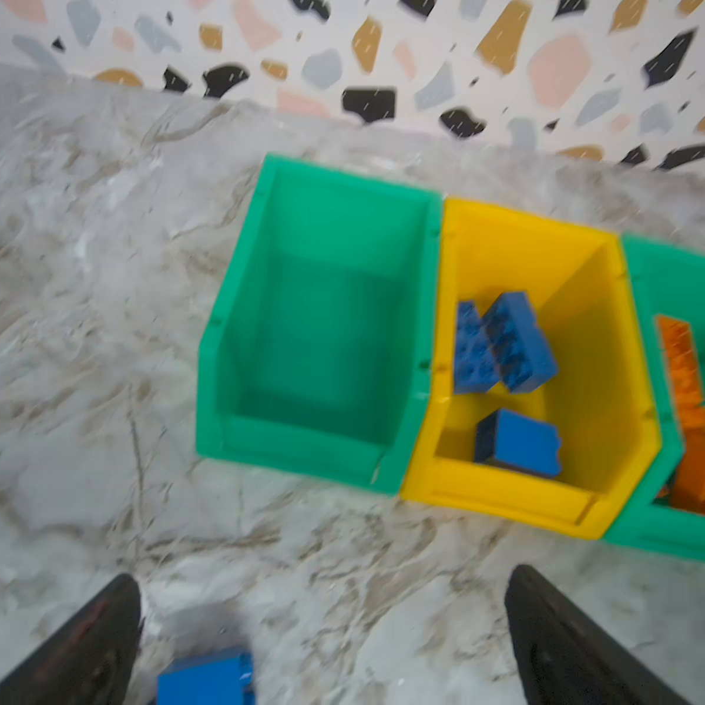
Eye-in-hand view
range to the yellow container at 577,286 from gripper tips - 0.279 m.
